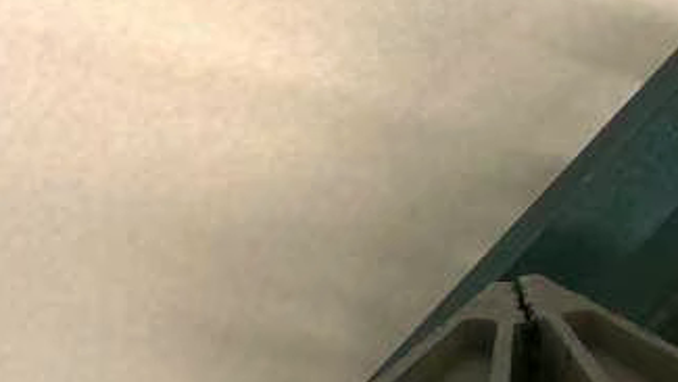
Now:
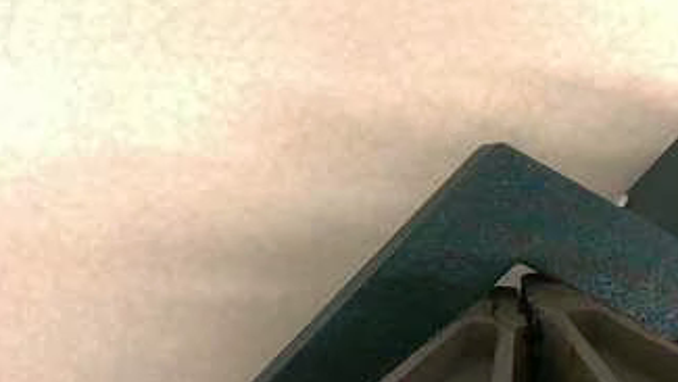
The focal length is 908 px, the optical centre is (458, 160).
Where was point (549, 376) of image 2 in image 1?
on the gripper
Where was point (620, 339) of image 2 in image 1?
on the gripper
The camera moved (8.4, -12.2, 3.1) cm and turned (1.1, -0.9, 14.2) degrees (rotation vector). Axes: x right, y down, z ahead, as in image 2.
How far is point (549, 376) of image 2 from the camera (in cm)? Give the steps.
Match in image 1: it moves with the camera, so can't triangulate
Depth: about 11.8 cm
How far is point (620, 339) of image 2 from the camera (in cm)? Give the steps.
Match in image 1: it moves with the camera, so can't triangulate
Depth: about 11.1 cm
